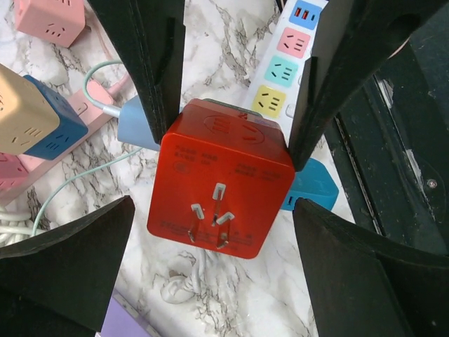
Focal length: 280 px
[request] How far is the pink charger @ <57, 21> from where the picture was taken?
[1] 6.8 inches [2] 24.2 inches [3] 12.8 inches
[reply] [3]
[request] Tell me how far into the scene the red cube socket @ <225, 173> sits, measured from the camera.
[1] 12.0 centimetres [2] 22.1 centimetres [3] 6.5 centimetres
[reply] [1]
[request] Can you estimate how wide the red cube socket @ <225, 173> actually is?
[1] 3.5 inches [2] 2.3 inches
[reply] [2]
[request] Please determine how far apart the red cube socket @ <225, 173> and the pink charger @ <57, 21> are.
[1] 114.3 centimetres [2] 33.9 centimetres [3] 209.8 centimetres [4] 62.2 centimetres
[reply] [2]
